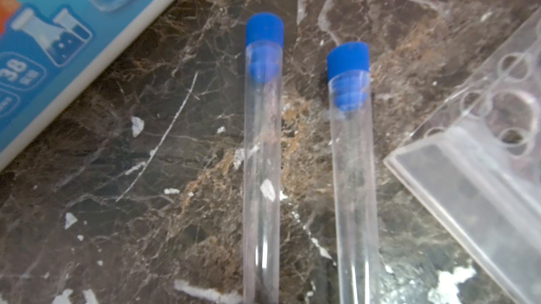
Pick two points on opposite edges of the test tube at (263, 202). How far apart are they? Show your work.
Physical span ≈ 1.5 cm
Opposite edges: (243, 202), (279, 202)
Span in the image = 279 - 243 = 36 px
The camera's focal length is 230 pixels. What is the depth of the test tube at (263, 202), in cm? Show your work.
Distance from the camera = focal length × physical span / span in the image = 230 × 1.5 / 36 = 9.6 cm
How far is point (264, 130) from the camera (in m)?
0.094
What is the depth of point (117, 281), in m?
0.105
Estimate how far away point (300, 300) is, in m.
0.097
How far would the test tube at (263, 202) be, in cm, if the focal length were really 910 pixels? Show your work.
Distance from the camera = focal length × physical span / span in the image = 910 × 1.5 / 36 = 37.9 cm
